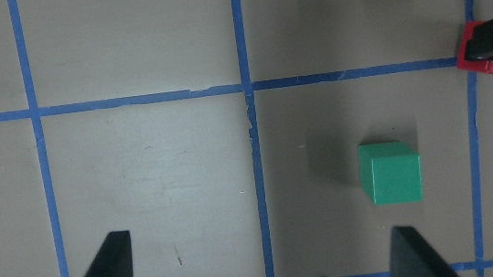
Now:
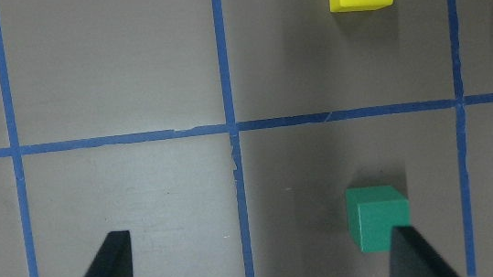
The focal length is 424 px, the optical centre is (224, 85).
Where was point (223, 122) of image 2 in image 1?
[238, 81]
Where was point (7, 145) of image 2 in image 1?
[26, 107]
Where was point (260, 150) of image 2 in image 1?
[274, 109]
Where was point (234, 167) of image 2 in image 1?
[249, 126]
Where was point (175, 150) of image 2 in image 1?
[191, 110]
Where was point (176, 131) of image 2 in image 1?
[191, 91]
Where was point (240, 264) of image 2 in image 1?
[255, 218]
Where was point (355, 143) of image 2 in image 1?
[368, 100]
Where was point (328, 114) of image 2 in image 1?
[342, 73]
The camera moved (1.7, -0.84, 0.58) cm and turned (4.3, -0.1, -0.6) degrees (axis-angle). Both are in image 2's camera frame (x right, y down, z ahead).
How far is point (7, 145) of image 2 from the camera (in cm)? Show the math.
Match in image 1: (26, 107)
Lens distortion: small
With the camera's turn undone = (26, 107) rotated by (-4.3, 0.1, 0.6) degrees = (25, 137)
Parallax in x = 25 − 7 = 18 px
Pixels from centre = 25 − 224 = -199 px
Depth = (focal length × move right − pixels from centre × move ahead) ÷ parallax = (424 × 1.7 − (-199) × 0.58) ÷ 18 = (720.8 − (-115.42)) ÷ 18 = 836.22 ÷ 18 = 46.5 cm
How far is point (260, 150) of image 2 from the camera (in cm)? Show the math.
Match in image 1: (274, 109)
Lens distortion: small
With the camera's turn undone = (274, 109) rotated by (-4.3, 0.1, 0.6) degrees = (275, 142)
Parallax in x = 275 − 260 = 15 px
Pixels from centre = 275 − 224 = 51 px
Depth = (focal length × move right − pixels from centre × move ahead) ÷ parallax = (424 × 1.7 − 51 × 0.58) ÷ 15 = (720.8 − 29.58) ÷ 15 = 691.22 ÷ 15 = 46.1 cm
